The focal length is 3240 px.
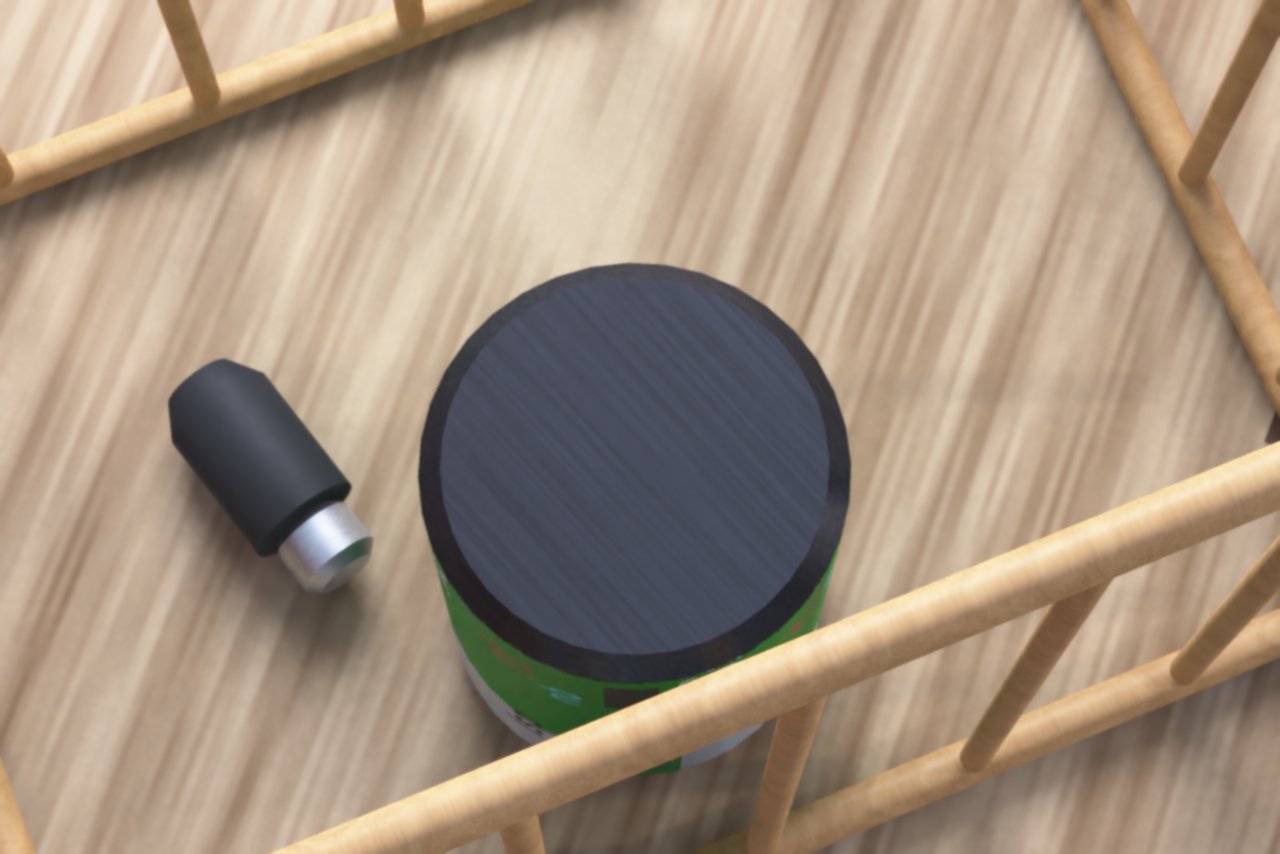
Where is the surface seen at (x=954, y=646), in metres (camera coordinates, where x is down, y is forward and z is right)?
(0.044, 0.654, 0.063)

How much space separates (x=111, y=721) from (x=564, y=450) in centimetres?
14.7

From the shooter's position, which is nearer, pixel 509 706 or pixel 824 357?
pixel 509 706

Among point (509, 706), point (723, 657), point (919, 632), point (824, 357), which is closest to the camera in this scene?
point (919, 632)

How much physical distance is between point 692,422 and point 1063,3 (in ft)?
0.601

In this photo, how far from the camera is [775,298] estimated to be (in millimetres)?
673

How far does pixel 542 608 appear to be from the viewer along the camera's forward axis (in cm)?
54.3

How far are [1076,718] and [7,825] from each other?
211 mm

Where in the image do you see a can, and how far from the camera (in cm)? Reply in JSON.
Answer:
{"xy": [629, 493], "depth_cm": 54.9}

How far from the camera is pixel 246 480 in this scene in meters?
0.640

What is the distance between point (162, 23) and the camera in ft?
2.257

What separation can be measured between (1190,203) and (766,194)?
0.088 meters

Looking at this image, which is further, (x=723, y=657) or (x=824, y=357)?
(x=824, y=357)

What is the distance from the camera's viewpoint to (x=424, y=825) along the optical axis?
0.441 m

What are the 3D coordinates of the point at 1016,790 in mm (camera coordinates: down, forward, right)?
(72, 646, 75)

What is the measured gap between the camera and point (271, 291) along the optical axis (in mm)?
673

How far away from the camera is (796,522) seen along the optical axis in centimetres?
54.7

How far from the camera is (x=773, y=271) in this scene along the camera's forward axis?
2.212 feet
